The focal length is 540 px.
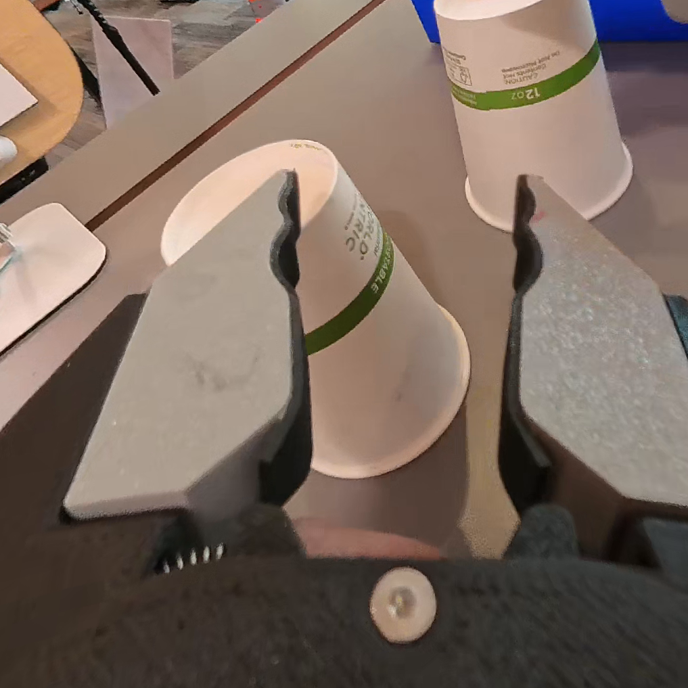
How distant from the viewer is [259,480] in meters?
0.077

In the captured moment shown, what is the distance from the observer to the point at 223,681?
5.4 cm

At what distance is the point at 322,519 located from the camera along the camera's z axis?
0.229 m

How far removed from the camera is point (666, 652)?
0.051 metres

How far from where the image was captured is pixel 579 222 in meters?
0.103

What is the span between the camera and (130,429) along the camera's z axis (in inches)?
3.05

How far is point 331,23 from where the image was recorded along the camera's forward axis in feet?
1.717

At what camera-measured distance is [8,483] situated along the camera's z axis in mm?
74

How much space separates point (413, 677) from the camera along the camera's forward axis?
52 millimetres
